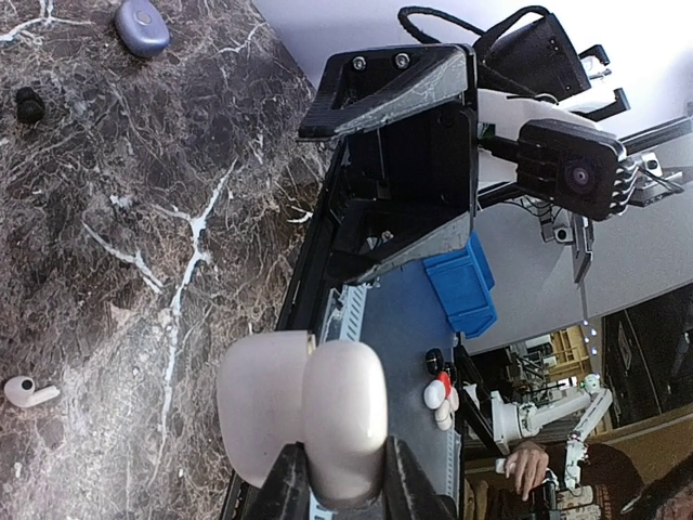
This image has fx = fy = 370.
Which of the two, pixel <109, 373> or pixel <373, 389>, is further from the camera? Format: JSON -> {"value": "pixel <109, 373>"}
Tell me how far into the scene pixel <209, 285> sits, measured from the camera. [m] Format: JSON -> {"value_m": 0.275}
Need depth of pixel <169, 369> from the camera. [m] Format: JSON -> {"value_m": 0.220}
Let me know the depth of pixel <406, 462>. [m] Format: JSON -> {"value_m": 0.078}
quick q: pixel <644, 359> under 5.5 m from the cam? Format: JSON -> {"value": true}
